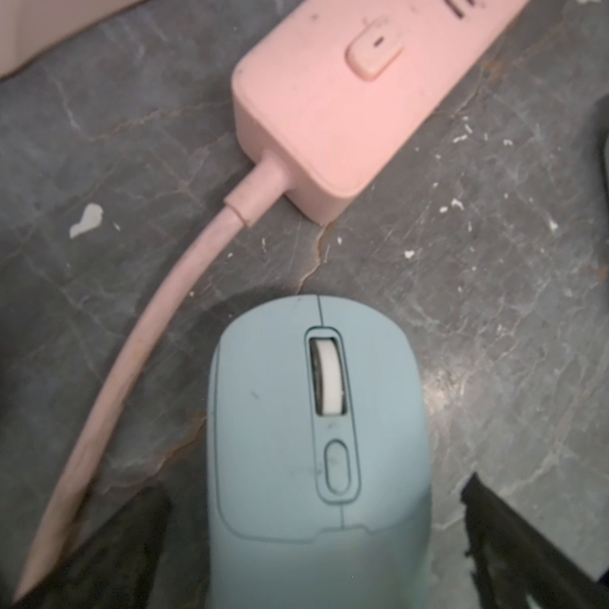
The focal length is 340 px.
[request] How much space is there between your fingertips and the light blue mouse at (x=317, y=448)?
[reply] about 27 mm
